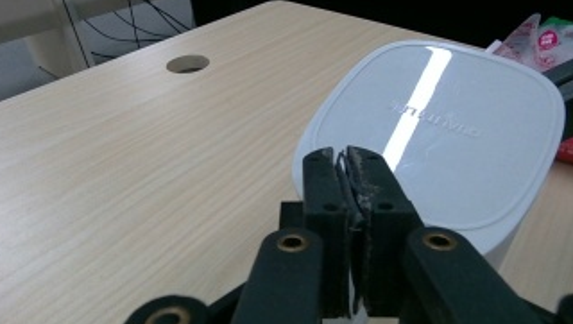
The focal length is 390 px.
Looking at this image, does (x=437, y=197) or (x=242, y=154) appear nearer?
(x=437, y=197)

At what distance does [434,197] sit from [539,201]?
209mm

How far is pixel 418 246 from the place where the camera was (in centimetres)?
7.0

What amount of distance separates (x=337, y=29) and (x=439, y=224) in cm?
47.3

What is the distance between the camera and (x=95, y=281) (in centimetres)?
23.1

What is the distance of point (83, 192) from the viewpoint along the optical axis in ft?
0.95

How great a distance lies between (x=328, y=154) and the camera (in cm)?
12.1

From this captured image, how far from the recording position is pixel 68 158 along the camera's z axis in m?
0.32

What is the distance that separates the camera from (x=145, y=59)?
0.47m

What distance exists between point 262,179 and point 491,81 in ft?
0.63

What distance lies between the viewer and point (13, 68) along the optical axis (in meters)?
1.92

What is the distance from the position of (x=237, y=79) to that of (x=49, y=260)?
248 mm

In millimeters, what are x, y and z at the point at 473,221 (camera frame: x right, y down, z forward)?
(50, 16, 102)

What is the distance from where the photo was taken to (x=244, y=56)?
0.47 metres

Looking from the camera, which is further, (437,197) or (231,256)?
(231,256)

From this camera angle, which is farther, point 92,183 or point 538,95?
point 92,183

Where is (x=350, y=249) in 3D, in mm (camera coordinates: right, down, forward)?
(14, 19, 83)

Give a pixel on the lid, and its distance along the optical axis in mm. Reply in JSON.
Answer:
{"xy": [441, 126], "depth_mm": 129}
